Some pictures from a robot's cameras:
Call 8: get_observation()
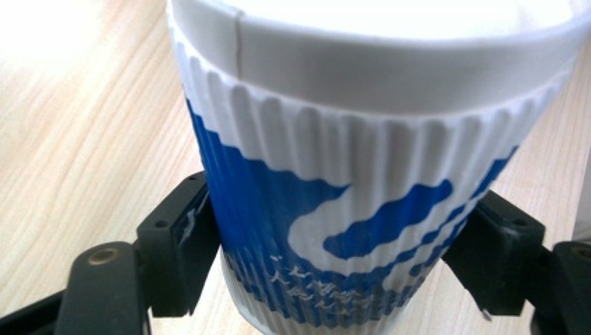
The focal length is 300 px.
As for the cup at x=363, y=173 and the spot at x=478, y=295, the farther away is the spot at x=478, y=295.
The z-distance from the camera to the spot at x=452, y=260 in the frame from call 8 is 3.4 inches.
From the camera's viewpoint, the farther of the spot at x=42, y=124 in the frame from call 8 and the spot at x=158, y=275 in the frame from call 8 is the spot at x=42, y=124 in the frame from call 8.
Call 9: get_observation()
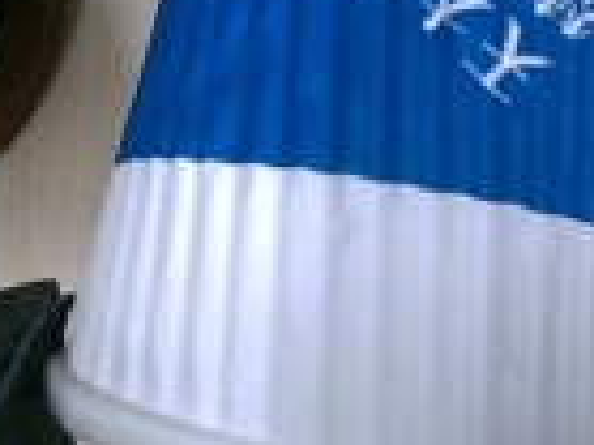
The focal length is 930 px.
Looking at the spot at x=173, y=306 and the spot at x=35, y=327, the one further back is the spot at x=35, y=327.
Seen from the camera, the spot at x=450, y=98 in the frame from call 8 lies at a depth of 1.6 inches.
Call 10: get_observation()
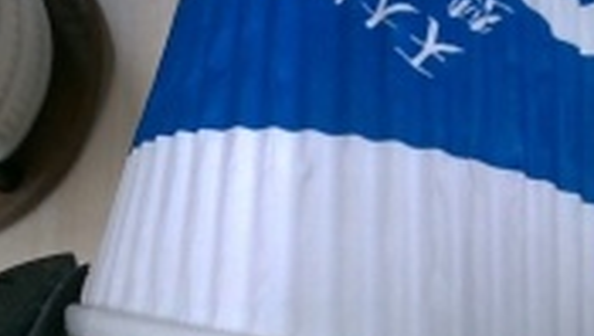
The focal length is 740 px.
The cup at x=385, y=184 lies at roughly 2.6 inches from the camera.
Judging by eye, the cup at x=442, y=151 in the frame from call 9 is 2.4 inches from the camera.
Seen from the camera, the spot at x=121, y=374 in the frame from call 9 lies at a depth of 2.7 inches.
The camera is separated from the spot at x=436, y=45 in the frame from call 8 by 1.5 inches.
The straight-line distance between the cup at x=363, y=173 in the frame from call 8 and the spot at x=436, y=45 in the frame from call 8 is 0.8 inches.
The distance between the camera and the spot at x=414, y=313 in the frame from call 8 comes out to 8.2 inches.
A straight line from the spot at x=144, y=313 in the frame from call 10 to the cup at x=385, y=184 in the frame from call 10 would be 1.0 inches long.
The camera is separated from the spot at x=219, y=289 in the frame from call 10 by 2.5 inches.
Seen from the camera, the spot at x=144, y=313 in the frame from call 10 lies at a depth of 2.6 inches.
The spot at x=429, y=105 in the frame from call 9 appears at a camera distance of 2.4 inches.
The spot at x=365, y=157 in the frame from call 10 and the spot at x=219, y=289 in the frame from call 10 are 0.7 inches apart.
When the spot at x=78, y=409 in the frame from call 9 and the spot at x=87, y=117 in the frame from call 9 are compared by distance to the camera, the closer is the spot at x=78, y=409 in the frame from call 9.
